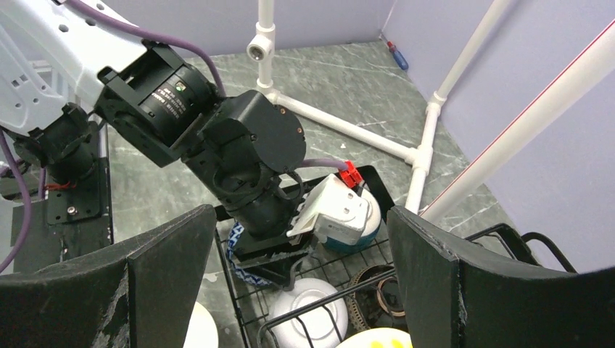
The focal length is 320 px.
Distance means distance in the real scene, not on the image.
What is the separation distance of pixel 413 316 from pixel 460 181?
0.991 ft

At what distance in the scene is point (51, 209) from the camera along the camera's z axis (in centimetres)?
47.8

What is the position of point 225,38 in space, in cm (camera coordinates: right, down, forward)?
(-20.6, -31.5, 73.4)

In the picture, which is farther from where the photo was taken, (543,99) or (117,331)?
(543,99)

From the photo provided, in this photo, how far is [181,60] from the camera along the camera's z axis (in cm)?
26.4

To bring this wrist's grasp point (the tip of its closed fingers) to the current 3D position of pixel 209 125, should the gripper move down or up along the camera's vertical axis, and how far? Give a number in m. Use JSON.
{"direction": "up", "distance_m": 0.055}

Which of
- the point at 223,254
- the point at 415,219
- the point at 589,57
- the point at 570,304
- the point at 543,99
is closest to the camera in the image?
the point at 570,304

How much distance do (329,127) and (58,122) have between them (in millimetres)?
461

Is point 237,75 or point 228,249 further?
point 237,75

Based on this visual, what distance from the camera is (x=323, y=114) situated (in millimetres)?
665

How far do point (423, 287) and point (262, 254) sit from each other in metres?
0.246

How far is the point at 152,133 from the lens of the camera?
24.9 cm

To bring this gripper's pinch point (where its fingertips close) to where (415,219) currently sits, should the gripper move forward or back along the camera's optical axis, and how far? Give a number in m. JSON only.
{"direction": "back", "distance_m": 0.032}

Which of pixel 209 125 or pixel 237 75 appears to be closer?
pixel 209 125

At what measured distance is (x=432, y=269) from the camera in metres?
0.093

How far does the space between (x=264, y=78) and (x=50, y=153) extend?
37.3 centimetres

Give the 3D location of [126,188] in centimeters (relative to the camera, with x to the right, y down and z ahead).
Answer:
(-31.6, 2.8, 52.9)

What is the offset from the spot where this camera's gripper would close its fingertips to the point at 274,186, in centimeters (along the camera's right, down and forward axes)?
(-3.2, -0.5, 15.7)

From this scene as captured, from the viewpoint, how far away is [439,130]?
2.413 feet

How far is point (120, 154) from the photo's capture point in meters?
0.561

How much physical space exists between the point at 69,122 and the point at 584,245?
0.819 m

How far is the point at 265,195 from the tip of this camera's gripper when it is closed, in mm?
159

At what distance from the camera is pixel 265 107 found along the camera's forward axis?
237 millimetres

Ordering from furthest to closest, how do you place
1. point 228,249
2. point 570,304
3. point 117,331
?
point 228,249 > point 117,331 > point 570,304

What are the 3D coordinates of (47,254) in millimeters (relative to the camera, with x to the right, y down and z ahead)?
(-383, 119, 449)

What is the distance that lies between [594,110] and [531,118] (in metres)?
0.312

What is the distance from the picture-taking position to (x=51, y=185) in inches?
19.50
